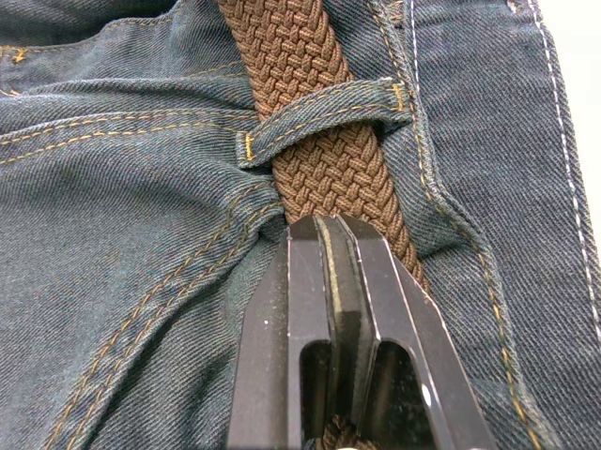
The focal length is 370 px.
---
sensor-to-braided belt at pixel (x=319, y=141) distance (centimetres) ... 10
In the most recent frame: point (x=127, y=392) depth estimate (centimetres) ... 8
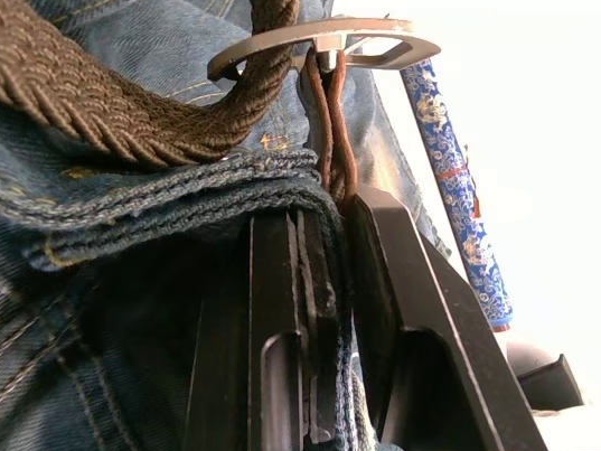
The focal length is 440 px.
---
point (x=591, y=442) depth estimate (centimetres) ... 61
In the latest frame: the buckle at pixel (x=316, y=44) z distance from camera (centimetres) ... 8
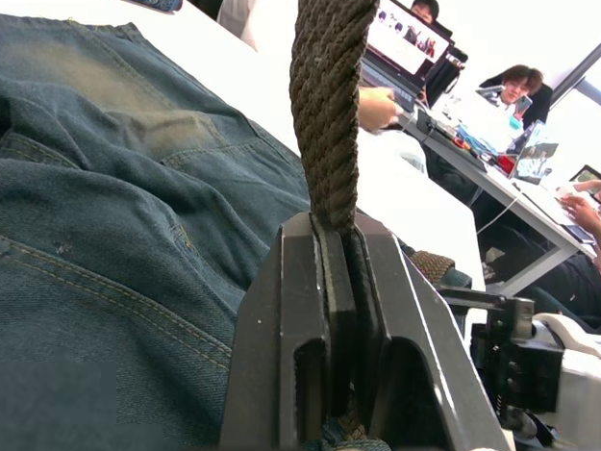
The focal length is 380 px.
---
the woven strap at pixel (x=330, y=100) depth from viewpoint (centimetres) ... 7
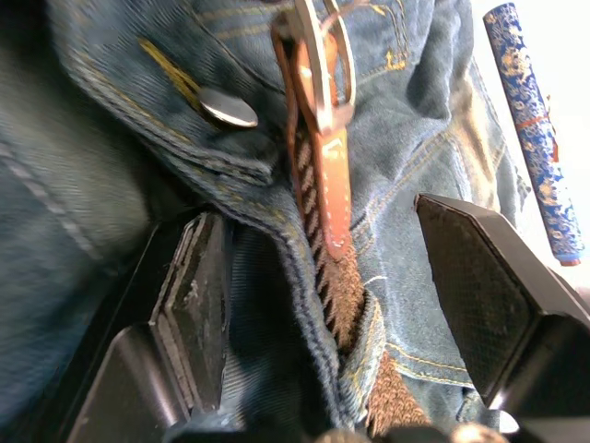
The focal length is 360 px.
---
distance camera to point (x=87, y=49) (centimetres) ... 7
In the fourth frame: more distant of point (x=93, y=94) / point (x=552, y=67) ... point (x=552, y=67)
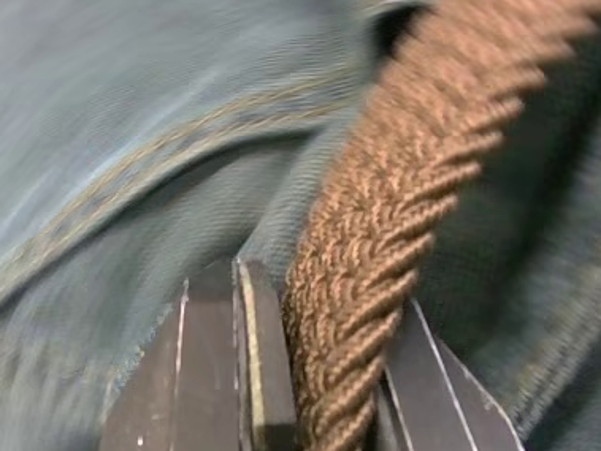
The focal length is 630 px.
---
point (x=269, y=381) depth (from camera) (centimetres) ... 6
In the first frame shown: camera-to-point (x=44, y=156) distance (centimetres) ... 11
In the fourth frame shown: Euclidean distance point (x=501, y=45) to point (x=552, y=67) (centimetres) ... 11
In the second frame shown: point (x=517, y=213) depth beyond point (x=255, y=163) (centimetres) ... 64
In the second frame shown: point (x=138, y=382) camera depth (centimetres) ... 9
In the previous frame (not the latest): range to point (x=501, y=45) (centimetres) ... 53
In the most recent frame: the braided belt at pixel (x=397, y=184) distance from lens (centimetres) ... 7
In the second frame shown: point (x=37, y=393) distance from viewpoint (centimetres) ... 8
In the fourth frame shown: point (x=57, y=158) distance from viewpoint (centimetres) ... 7
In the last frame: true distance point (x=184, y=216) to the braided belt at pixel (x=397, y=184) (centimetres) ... 6
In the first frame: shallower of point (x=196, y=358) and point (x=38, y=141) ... point (x=196, y=358)
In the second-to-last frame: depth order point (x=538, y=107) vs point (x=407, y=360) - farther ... point (x=538, y=107)
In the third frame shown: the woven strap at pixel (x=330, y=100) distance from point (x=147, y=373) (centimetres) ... 15
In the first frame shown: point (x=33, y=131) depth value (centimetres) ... 11
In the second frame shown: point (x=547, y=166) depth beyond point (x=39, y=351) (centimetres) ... 60
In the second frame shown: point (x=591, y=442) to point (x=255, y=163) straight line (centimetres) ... 74
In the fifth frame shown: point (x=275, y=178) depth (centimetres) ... 11
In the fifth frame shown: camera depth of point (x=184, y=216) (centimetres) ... 12
